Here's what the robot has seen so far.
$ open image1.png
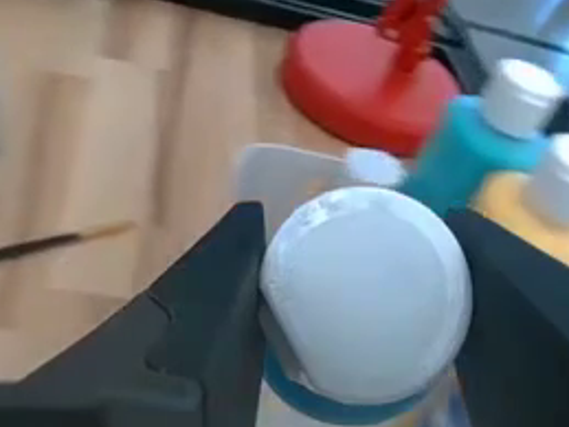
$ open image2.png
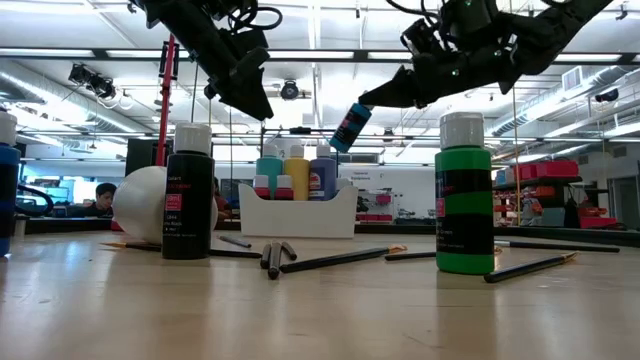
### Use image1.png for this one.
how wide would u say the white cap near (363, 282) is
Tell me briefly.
2.5 cm or so.

